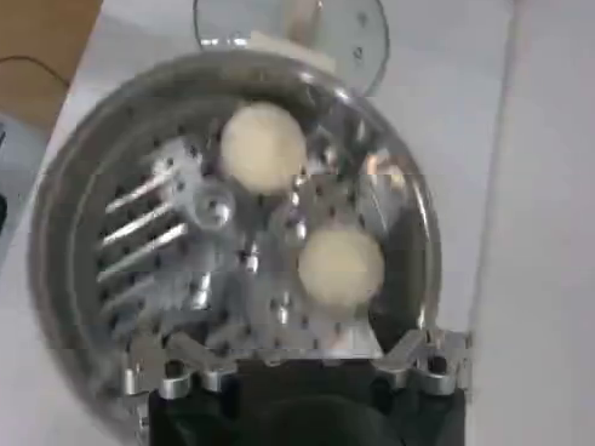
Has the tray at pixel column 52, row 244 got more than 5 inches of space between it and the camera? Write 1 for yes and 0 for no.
1
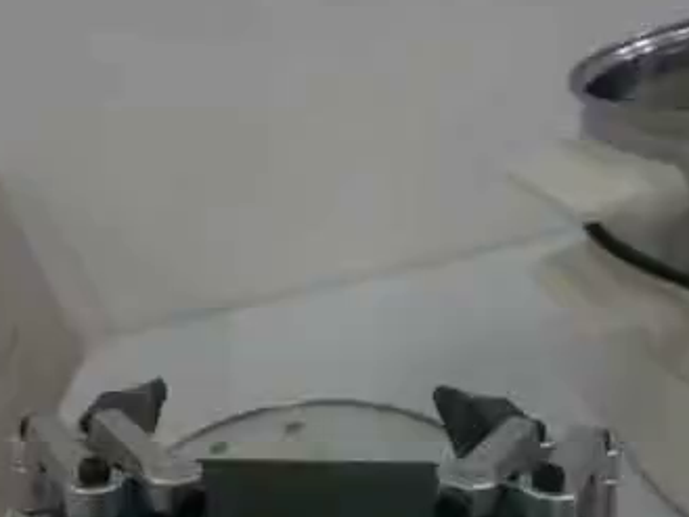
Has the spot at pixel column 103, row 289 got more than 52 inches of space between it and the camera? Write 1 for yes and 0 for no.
0
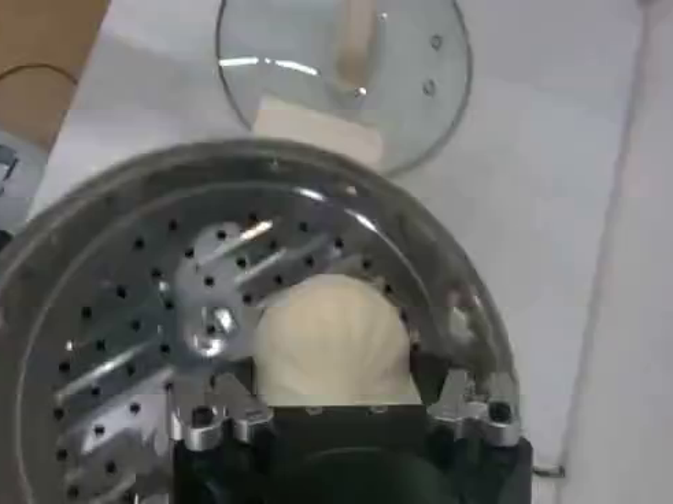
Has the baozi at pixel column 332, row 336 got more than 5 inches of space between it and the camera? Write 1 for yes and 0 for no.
1
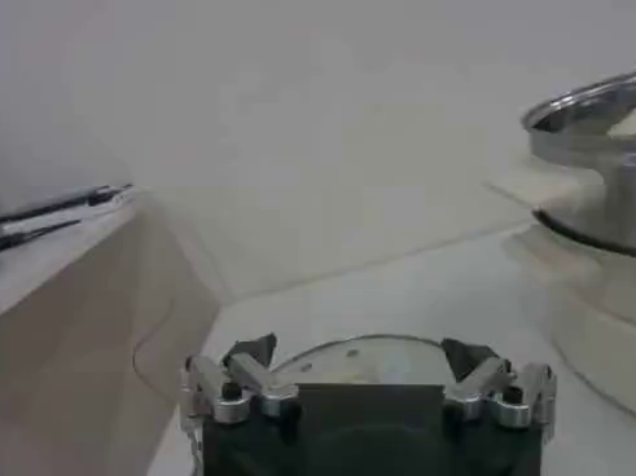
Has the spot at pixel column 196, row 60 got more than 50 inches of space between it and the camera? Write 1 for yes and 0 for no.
0
